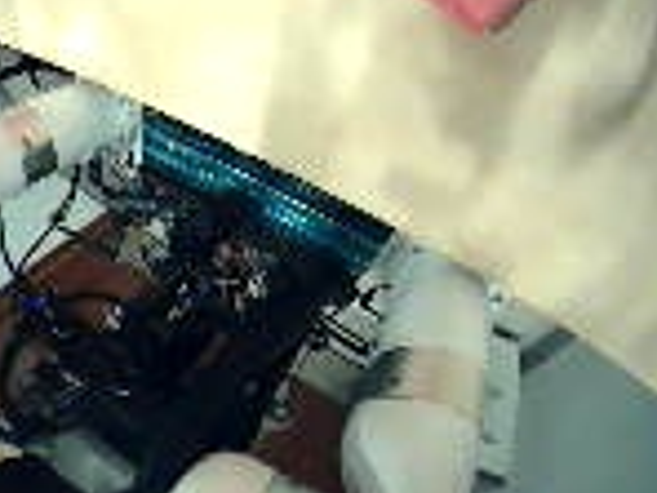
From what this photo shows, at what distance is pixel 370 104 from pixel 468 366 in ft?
0.642

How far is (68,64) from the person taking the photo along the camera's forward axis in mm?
277

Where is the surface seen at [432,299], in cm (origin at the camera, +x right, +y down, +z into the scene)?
(8.6, 4.4, 28.8)

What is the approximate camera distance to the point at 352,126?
25.0 cm

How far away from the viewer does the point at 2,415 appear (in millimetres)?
402

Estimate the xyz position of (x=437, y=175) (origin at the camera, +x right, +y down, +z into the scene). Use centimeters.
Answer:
(8.2, -4.9, 25.6)

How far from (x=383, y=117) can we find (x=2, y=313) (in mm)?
1721

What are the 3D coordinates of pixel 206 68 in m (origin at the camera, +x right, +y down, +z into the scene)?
(-0.096, -0.152, 0.248)

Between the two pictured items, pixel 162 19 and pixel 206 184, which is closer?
pixel 162 19

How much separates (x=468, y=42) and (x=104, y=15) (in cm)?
32.6

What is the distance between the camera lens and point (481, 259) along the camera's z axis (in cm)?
28.9

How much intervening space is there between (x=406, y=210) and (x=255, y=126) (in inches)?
5.63

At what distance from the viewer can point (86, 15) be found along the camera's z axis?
23.1 centimetres

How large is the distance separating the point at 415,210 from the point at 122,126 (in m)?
0.350

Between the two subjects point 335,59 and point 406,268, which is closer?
point 335,59

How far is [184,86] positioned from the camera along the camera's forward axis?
264 millimetres

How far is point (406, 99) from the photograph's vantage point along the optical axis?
22.7 cm

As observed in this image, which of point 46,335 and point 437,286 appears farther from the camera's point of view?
point 437,286

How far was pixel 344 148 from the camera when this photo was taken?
0.264 m

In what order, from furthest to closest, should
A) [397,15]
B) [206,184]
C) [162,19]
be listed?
[206,184] > [162,19] > [397,15]

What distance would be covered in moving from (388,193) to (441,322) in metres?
0.106

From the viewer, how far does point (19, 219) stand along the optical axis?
4.185 feet

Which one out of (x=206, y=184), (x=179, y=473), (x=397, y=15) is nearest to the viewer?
(x=179, y=473)
